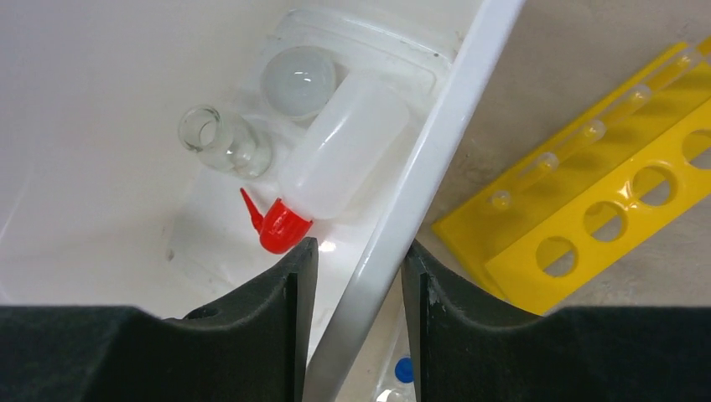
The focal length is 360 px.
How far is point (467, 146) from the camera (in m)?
0.298
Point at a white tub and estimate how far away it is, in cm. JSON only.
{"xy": [127, 232], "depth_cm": 27.6}
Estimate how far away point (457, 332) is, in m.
0.064
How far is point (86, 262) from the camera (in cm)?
24.4
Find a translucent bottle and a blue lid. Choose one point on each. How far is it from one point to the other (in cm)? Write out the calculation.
Translucent bottle: at (228, 144), depth ≈ 26.8 cm
Blue lid: at (401, 370), depth ≈ 28.4 cm
Difference across the image ≈ 21.9 cm
Depth difference = 28.4 - 26.8 = 1.6 cm
Distance = sqrt(difference across the image^2 + depth difference^2) = sqrt(21.9^2 + 1.6^2) = 22.0 cm
